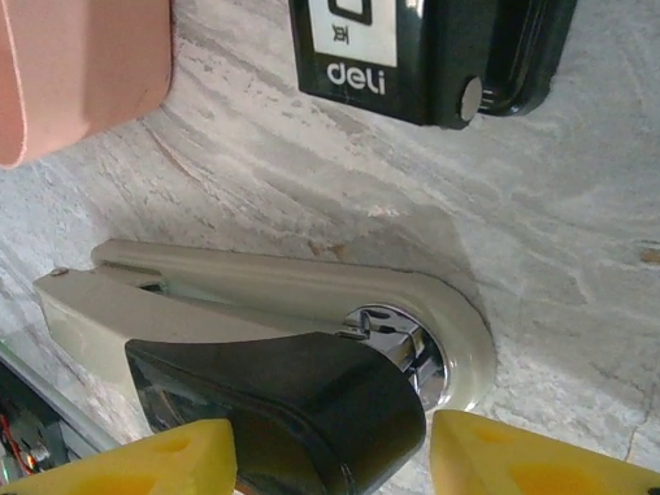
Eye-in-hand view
Measured in 3D, the distance from the point at [51, 91] to the point at [571, 239] is 11 centimetres.
The estimated depth of the point at [315, 460] from the camera is 8 centimetres.
The distance of the point at [576, 400] from the point at [166, 269] is about 12 centimetres.
